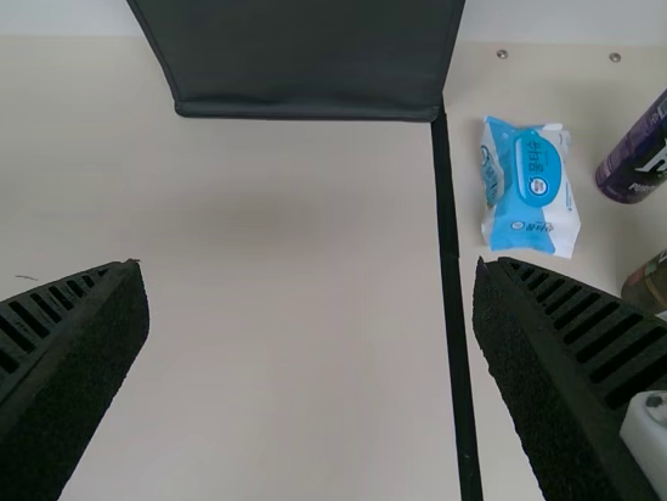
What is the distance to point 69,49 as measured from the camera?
0.589 metres

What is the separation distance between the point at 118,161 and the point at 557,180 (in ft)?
1.482

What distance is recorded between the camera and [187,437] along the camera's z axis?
408mm

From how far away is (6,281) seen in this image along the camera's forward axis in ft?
1.531

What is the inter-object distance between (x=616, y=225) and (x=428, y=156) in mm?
208

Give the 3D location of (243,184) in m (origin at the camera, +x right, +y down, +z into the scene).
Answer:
(-0.095, -0.070, 0.507)

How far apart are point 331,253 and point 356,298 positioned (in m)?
0.053

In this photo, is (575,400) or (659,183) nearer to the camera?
(575,400)

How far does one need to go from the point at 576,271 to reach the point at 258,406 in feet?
1.080

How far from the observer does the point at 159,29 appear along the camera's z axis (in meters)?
0.442

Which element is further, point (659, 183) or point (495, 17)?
point (495, 17)

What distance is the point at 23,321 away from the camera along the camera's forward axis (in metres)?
0.087

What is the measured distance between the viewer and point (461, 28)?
0.577 m

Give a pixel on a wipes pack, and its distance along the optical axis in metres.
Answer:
(529,186), 0.438 metres

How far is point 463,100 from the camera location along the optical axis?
55.2cm

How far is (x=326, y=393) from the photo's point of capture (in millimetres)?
421

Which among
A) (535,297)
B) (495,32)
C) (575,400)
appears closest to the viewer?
(575,400)

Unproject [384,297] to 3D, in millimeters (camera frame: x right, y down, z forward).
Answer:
(49, 44, 455)
